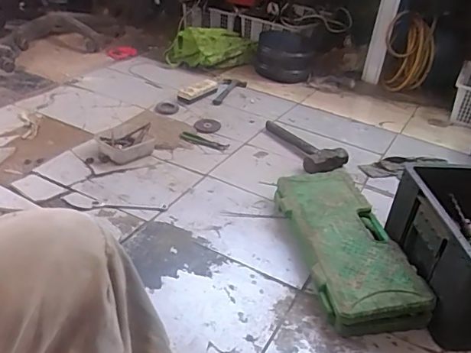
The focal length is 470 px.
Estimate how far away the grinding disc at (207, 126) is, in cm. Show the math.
Edges: (193, 124), (221, 127)
True size ≈ 9.5 cm
Apparent size = √((221 - 193)² + (127 - 124)²) = 28 px
Depth = focal length × true size / apparent size = 470 × 9.5 / 28 = 159.5 cm
